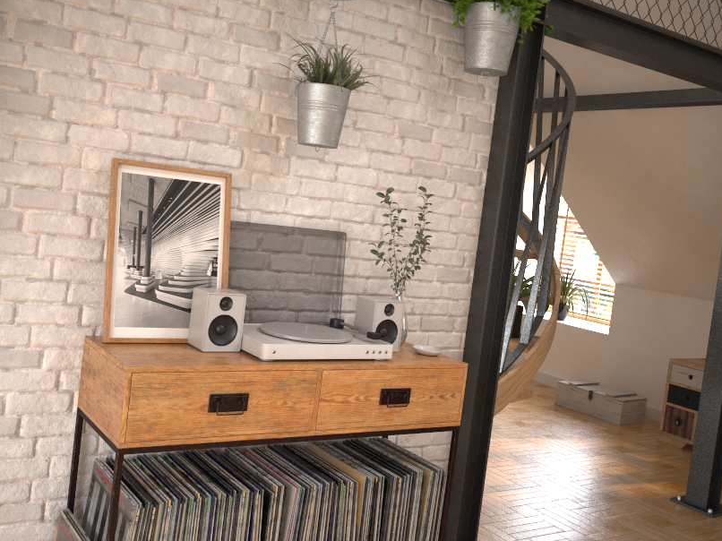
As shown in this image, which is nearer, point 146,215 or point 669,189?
point 146,215

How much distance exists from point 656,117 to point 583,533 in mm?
2746

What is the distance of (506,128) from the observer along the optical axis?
11.0ft

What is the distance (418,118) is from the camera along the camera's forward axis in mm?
3199

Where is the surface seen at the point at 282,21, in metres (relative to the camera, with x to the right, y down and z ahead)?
(-0.28, -0.89, 2.80)

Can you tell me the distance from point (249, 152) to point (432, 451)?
155cm

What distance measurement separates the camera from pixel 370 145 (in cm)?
308

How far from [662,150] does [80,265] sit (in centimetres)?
424

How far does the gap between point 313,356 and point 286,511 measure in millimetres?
522

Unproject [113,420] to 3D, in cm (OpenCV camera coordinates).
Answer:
(-70, 42, 225)

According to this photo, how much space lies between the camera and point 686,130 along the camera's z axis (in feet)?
16.9

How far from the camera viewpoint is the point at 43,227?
96.0 inches

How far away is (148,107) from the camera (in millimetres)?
2573

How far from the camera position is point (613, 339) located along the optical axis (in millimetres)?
7205

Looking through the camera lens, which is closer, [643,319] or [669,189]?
[669,189]

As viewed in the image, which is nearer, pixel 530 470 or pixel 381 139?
pixel 381 139

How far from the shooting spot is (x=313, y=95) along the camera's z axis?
2657 mm

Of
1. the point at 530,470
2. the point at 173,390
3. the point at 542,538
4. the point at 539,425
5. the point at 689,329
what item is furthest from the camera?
the point at 689,329

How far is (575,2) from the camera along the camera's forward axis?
3.49 metres

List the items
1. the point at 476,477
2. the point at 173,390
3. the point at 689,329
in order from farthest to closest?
the point at 689,329
the point at 476,477
the point at 173,390

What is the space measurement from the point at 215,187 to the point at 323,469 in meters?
1.04

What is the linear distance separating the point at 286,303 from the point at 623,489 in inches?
114

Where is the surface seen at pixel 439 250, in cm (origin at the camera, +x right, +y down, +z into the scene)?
(33, -9, 335)
